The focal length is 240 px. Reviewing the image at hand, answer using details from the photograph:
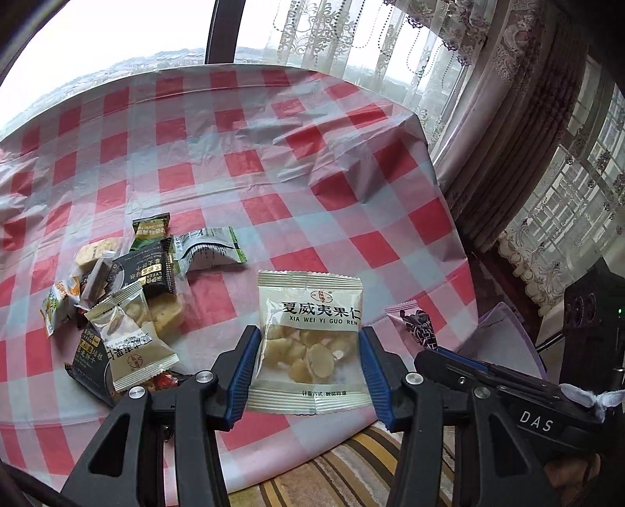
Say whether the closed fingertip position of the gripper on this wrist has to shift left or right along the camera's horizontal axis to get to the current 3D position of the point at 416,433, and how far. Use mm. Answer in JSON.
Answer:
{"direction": "right", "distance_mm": 30}

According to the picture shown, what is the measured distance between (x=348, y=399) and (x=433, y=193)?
0.316 m

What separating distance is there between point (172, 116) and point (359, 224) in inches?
15.10

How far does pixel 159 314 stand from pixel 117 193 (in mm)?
238

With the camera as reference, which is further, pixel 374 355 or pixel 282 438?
pixel 282 438

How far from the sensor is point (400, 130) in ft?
0.980

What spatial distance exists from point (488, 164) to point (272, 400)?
4.122 ft

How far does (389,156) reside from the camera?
0.319 metres

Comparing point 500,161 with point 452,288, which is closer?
point 452,288

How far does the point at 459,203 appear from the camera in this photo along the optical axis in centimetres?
100.3

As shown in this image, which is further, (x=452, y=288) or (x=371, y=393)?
(x=452, y=288)

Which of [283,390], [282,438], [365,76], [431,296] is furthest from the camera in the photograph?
[365,76]

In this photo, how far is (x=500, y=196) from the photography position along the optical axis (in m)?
1.124

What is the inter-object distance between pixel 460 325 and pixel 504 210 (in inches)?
56.29

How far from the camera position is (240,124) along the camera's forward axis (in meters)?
0.368

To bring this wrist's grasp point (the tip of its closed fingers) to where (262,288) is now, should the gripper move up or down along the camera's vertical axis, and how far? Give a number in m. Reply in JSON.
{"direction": "up", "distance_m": 0.024}

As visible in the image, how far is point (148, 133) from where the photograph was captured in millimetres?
300

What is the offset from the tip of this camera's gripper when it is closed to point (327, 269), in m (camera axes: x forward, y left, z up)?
(0.144, -0.022, 0.035)

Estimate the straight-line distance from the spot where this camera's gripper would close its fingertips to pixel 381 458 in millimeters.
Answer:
118

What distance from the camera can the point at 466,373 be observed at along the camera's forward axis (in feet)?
0.363

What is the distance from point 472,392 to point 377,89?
0.811 meters

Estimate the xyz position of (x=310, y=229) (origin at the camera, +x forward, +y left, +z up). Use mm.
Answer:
(307, -2, 50)

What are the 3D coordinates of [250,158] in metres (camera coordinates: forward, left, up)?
(0.359, 0.095, 0.181)

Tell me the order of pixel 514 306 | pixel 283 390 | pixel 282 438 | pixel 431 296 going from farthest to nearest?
pixel 514 306 > pixel 431 296 > pixel 282 438 > pixel 283 390

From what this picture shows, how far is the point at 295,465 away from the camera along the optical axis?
0.471ft

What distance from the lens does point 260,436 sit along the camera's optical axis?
6.13 inches

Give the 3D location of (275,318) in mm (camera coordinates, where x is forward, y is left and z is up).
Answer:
(115, 16, -24)
